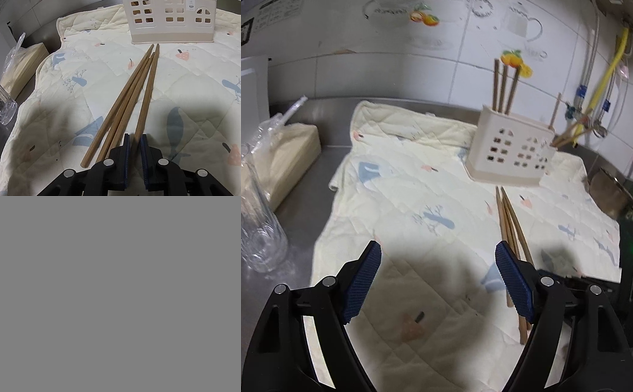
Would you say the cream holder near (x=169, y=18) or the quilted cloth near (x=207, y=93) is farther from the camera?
the cream holder
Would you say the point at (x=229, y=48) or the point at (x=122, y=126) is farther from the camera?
the point at (x=229, y=48)
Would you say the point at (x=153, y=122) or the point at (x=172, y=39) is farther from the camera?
the point at (x=172, y=39)
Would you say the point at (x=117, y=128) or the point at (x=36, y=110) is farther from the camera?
the point at (x=36, y=110)
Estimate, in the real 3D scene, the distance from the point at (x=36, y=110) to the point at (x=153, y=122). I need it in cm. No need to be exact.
21 cm
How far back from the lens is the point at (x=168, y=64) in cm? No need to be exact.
19 cm
